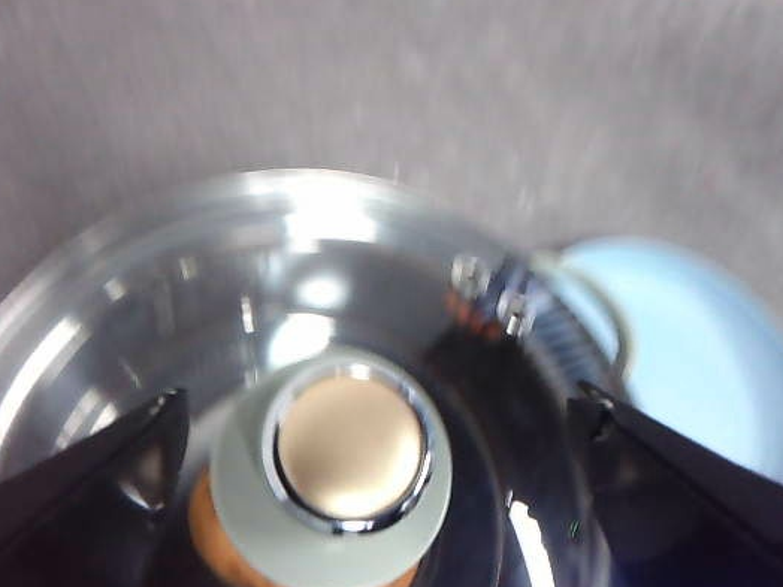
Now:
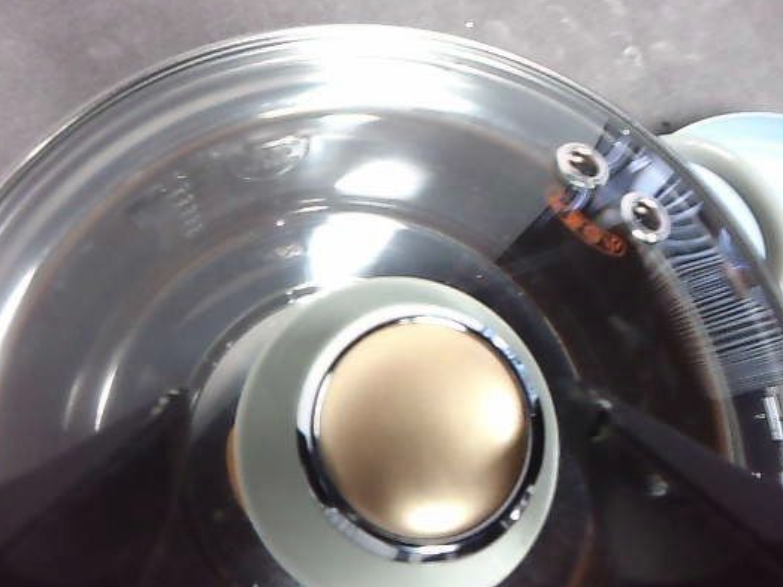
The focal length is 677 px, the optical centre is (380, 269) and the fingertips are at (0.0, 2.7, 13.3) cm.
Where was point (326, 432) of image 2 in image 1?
[285, 452]
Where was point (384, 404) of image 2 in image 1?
[324, 431]
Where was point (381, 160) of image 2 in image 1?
[325, 277]
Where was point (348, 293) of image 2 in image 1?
[297, 363]
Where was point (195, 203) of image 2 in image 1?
[179, 307]
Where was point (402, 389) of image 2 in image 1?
[334, 420]
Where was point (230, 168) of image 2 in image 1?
[208, 283]
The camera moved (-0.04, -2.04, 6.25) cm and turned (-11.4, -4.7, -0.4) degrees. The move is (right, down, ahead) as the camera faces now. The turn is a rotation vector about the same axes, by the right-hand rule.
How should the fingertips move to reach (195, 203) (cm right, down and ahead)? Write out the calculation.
In image 1: (179, 307)
Lens distortion: small
With the camera's turn undone = (179, 307) rotated by (11.4, 4.7, 0.4) degrees = (237, 171)
Shift in x = 237 - 195 = 42 px
Pixels from centre = 237 - 380 = -143 px
Depth = (focal length · move right - pixels from centre · move ahead) / shift = (677 · (-0.04) - (-143) · 6.25) / 42 = (-27.08 - (-893.75)) / 42 = 866.67 / 42 = 20.6 cm
Right of the camera = (x - centre x) · depth / focal length = (195 - 380) · 20.6 / 677 = -5.6 cm
Down from the camera = (y - centre y) · depth / focal length = (203 - 269) · 20.6 / 677 = -2.0 cm
Offset = (right, down, depth) - fingertips = (-5.6, -2.0, 20.6) - (0.0, 2.7, 13.3) = (-5.6, -4.7, 7.3) cm
Between the fingers? no
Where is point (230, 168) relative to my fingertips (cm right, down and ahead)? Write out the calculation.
In image 1: (208, 283)
Lens distortion: small
With the camera's turn undone = (208, 283) rotated by (11.4, 4.7, 0.4) degrees = (264, 147)
Shift in x = 264 - 230 = 34 px
Pixels from centre = 264 - 380 = -116 px
Depth = (focal length · move right - pixels from centre · move ahead) / shift = (677 · (-0.04) - (-116) · 6.25) / 34 = (-27.08 - (-725)) / 34 = 697.92 / 34 = 20.5 cm
Right of the camera = (x - centre x) · depth / focal length = (230 - 380) · 20.5 / 677 = -4.5 cm
Down from the camera = (y - centre y) · depth / focal length = (168 - 269) · 20.5 / 677 = -3.1 cm
Offset = (right, down, depth) - fingertips = (-4.5, -3.1, 20.5) - (0.0, 2.7, 13.3) = (-4.5, -5.8, 7.2) cm
Between the fingers? no
